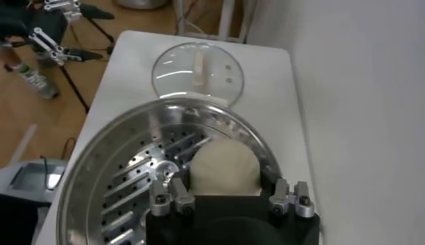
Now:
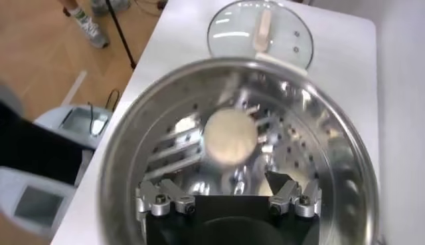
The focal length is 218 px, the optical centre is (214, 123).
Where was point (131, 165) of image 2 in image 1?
[88, 204]
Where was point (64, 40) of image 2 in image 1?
[7, 95]
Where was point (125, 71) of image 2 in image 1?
[81, 118]
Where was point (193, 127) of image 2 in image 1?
[142, 160]
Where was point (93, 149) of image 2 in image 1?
[49, 203]
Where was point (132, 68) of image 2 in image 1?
[86, 114]
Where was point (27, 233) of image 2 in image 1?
out of view
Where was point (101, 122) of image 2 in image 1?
[58, 174]
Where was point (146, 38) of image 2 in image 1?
[98, 83]
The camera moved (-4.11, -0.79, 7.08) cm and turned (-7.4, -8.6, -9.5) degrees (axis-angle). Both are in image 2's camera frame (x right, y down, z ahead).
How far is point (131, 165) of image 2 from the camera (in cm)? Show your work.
Same point in image 1: (88, 204)
Lens distortion: small
Without the rotation = (88, 204) rotated by (7.4, 8.6, 9.5) degrees = (123, 152)
Disparity in y = 152 - 165 = -13 px
Pixels from centre = 152 - 123 = 29 px
Depth = (focal length × move down - pixels from centre × move ahead) / disparity = (218 × (-0.79) - 29 × 7.08) / (-13) = (-172.22 - 205.32) / (-13) = -377.54 / (-13) = 29.0 cm
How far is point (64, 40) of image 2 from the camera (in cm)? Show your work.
Same point in image 1: (7, 95)
Lens distortion: small
Without the rotation = (7, 95) rotated by (7.4, 8.6, 9.5) degrees = (65, 42)
Disparity in y = 42 - 40 = 2 px, too small to triangulate
Depth ≈ 147.7 cm
